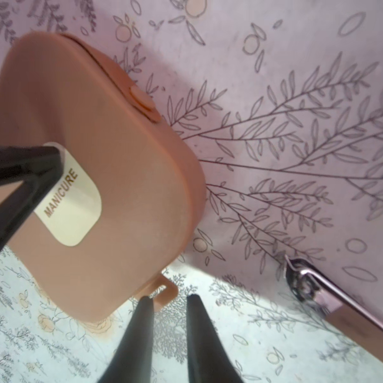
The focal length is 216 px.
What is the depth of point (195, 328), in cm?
7.4
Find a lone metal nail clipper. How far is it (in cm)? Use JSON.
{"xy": [330, 299], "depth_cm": 8.2}
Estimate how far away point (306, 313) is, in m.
0.097
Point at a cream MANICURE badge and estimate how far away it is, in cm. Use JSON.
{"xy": [71, 205], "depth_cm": 9.9}
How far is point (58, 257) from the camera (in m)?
0.113
